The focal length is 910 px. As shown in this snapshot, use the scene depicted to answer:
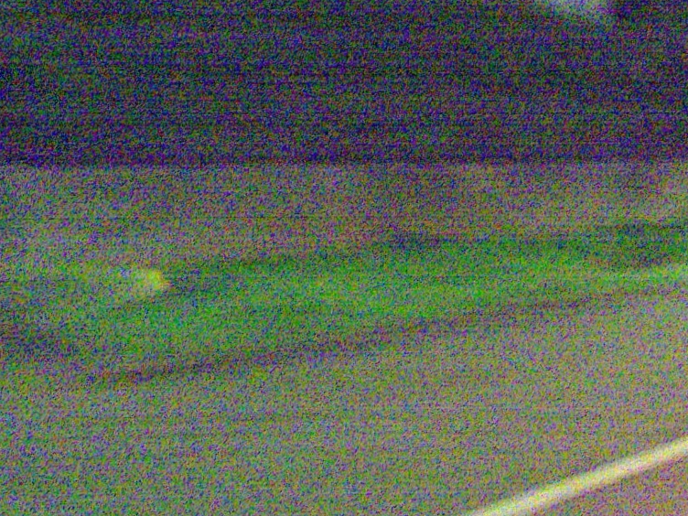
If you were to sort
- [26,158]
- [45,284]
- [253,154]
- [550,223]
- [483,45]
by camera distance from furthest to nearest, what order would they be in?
[550,223] → [483,45] → [253,154] → [26,158] → [45,284]

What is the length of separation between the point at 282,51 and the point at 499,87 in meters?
2.89

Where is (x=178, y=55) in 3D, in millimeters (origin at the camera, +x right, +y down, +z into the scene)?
(-1353, -1615, 7571)

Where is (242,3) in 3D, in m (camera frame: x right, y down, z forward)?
(-0.85, -2.06, 7.60)

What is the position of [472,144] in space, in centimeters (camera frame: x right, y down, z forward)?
(140, -118, 976)

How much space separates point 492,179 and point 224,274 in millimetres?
3809

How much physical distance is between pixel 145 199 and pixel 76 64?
4.11 ft

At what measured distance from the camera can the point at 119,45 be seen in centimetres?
722

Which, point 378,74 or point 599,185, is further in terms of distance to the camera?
point 599,185

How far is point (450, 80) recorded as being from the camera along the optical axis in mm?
9346

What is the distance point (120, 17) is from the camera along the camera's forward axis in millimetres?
7132

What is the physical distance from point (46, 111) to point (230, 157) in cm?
175

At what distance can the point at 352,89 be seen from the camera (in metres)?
9.15

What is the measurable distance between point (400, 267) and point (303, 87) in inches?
78.0

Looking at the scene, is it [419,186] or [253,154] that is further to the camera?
[419,186]

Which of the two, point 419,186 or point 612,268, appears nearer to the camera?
point 612,268

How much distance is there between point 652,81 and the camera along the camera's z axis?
429 inches

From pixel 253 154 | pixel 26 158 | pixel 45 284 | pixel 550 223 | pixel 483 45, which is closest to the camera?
pixel 45 284

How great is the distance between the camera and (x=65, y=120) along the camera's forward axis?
7263mm

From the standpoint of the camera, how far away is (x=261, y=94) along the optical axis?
27.1ft

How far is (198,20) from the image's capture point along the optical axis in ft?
24.4

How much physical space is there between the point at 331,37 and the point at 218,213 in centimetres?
183

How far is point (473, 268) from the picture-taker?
786 centimetres
